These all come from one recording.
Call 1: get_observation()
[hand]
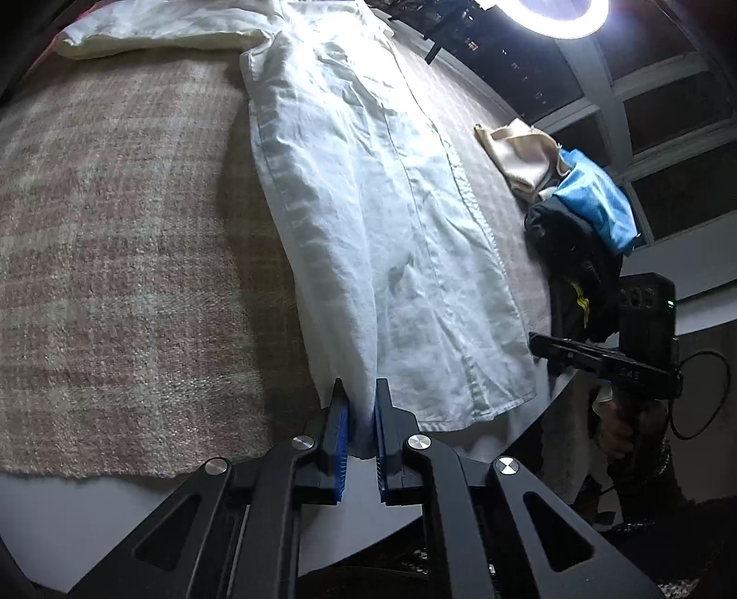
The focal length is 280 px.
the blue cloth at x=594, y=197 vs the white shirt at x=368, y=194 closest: white shirt
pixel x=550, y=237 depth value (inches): 12.8
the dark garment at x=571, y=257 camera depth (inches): 12.9
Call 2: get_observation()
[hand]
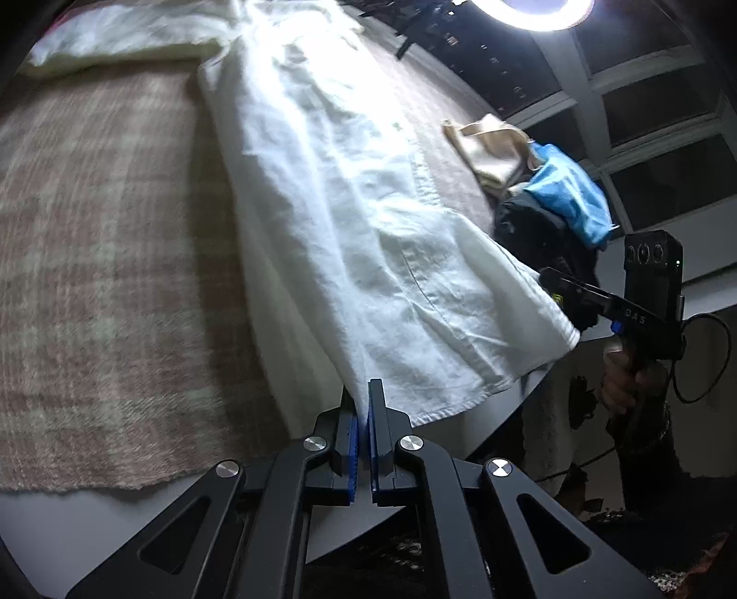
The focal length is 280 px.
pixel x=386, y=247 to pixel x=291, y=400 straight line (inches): 4.6
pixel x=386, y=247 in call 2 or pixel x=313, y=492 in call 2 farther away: pixel x=386, y=247 in call 2
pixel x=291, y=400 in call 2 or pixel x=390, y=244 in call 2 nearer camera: pixel x=291, y=400 in call 2
